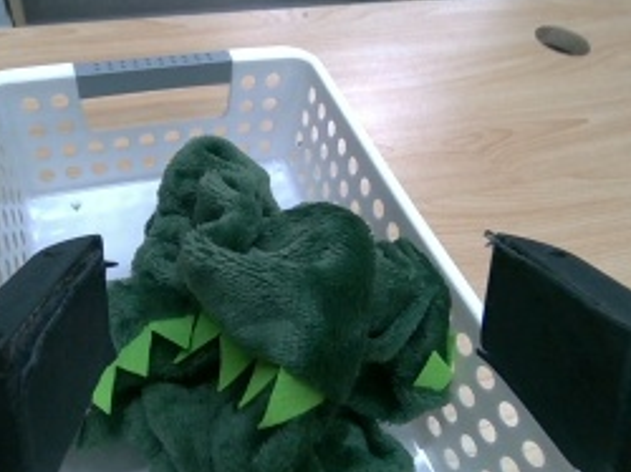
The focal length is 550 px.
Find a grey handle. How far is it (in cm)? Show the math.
Position in the image: (147, 74)
Opposite edges: (76, 81), (230, 65)
Apparent span = sqrt((230 - 76)**2 + (81 - 65)**2) = 155 px
True span ~ 7.7 cm
Depth = focal length * true span / apparent span = 550 * 7.7 / 155 = 27.3 cm
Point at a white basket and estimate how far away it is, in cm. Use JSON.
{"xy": [66, 177], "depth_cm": 30.1}
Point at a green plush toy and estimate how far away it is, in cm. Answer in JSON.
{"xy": [278, 314], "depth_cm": 14.8}
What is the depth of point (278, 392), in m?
0.14
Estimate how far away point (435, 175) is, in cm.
35.4
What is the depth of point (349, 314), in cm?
14.9
